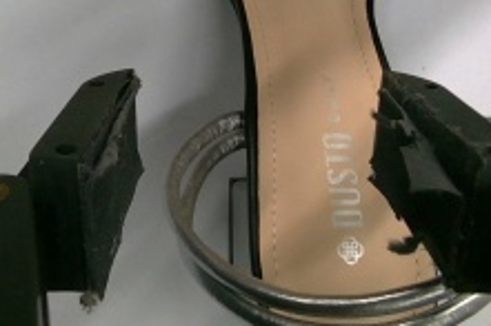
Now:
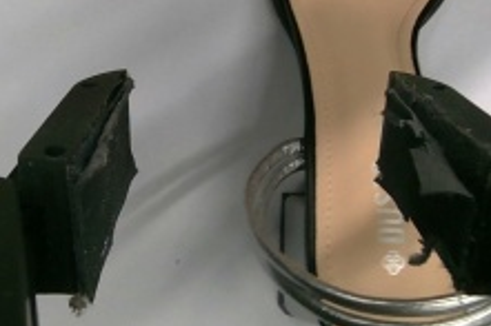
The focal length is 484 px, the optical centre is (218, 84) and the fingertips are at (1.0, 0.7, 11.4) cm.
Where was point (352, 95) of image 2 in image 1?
[299, 61]
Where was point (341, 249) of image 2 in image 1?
[288, 238]
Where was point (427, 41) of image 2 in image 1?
[385, 4]
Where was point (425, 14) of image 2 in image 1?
out of view
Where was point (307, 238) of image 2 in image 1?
[251, 228]
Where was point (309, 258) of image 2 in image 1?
[253, 252]
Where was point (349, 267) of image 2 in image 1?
[300, 259]
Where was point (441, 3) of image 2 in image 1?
out of view
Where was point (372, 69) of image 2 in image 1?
[323, 34]
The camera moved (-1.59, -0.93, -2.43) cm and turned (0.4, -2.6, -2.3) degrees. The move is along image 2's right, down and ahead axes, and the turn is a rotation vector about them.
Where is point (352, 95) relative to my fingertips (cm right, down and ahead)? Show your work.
Same point in image 1: (299, 61)
Lens distortion: small
Corrected for the turn = (299, 61) rotated by (-0.4, 2.6, 2.3) degrees = (323, 68)
Shift in x = 323 - 352 = -29 px
Pixels from centre = 323 - 218 = 105 px
Depth = (focal length · move right - pixels from centre · move ahead) / shift = (484 · (-1.59) - 105 · (-2.43)) / (-29) = (-769.56 - (-255.15)) / (-29) = -514.41 / (-29) = 17.7 cm
Right of the camera = (x - centre x) · depth / focal length = (352 - 218) · 17.7 / 484 = 4.9 cm
Down from the camera = (y - centre y) · depth / focal length = (95 - 84) · 17.7 / 484 = 0.4 cm
From the fingertips = (right, down, depth) - fingertips = (4.9, 0.4, 17.7) - (1.0, 0.7, 11.4) = (3.9, -0.3, 6.3) cm
Is that point where the fingertips would close? no
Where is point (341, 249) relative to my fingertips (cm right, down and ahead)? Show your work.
Same point in image 1: (288, 238)
Lens distortion: small
Corrected for the turn = (288, 238) rotated by (-0.4, 2.6, 2.3) degrees = (304, 246)
Shift in x = 304 - 341 = -37 px
Pixels from centre = 304 - 218 = 86 px
Depth = (focal length · move right - pixels from centre · move ahead) / shift = (484 · (-1.59) - 86 · (-2.43)) / (-37) = (-769.56 - (-208.98)) / (-37) = -560.58 / (-37) = 15.2 cm
Right of the camera = (x - centre x) · depth / focal length = (341 - 218) · 15.2 / 484 = 3.9 cm
Down from the camera = (y - centre y) · depth / focal length = (249 - 84) · 15.2 / 484 = 5.2 cm
From the fingertips = (right, down, depth) - fingertips = (3.9, 5.2, 15.2) - (1.0, 0.7, 11.4) = (2.9, 4.5, 3.8) cm
Is that point where the fingertips would close? no
